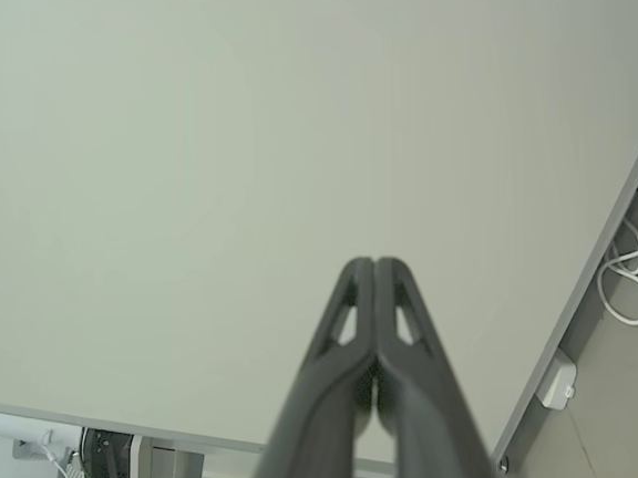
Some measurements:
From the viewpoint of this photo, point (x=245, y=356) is 90.8 centimeters away.
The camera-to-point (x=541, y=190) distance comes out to 73.9 centimeters.
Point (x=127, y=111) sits 72.4 centimeters from the camera.
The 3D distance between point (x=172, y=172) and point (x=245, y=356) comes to 33.1 centimeters.
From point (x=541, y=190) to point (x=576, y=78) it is 15.9 centimeters.
